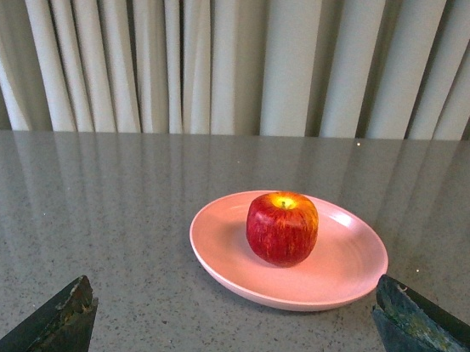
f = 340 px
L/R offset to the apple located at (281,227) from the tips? My estimate is 66 millimeters right.
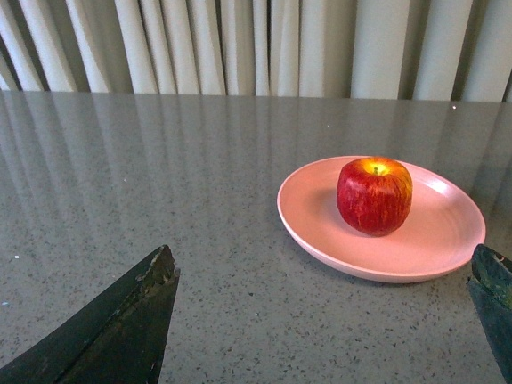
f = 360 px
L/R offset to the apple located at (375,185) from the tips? My estimate is 69 millimeters right.
